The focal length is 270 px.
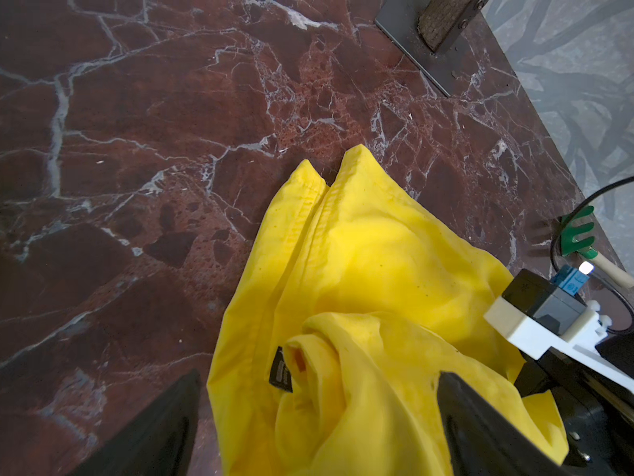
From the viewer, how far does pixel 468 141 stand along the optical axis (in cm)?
37.6

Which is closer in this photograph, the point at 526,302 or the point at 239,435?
the point at 239,435

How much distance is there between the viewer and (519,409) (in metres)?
0.169

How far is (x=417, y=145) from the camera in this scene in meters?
0.326

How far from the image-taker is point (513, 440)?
0.064 metres

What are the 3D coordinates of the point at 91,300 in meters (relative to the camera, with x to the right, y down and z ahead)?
(-0.135, 0.035, 0.159)

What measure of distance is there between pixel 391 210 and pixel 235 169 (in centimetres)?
15.0

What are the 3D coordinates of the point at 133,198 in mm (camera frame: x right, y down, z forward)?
(-126, -25, 182)

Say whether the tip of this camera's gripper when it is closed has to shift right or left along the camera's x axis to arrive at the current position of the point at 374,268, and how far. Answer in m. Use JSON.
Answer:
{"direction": "right", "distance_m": 0.050}

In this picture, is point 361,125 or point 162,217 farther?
point 361,125

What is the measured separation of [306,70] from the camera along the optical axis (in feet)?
0.915

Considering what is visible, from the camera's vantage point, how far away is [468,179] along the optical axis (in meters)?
0.353

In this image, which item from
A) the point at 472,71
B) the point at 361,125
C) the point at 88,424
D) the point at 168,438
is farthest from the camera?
the point at 472,71

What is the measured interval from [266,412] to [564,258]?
1.582 feet

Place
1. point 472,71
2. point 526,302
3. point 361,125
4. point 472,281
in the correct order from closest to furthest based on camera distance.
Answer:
1. point 526,302
2. point 472,281
3. point 361,125
4. point 472,71

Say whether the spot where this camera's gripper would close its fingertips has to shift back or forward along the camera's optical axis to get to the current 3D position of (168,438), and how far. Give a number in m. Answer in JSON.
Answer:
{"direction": "back", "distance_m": 0.018}

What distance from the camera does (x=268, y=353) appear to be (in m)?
0.180

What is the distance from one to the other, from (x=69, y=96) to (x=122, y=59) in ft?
0.155

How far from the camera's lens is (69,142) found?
6.83 inches

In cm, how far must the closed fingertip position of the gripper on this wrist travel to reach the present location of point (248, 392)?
9.3

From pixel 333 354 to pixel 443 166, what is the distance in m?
0.280

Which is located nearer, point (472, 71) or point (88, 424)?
point (88, 424)

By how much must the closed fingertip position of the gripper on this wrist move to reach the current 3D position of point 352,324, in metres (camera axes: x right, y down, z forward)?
(0.022, 0.001, 0.074)

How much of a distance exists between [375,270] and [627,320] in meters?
0.523

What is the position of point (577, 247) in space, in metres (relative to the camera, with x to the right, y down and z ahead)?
(0.383, 0.013, 0.392)

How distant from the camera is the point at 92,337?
0.155 metres

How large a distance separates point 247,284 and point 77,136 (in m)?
0.146
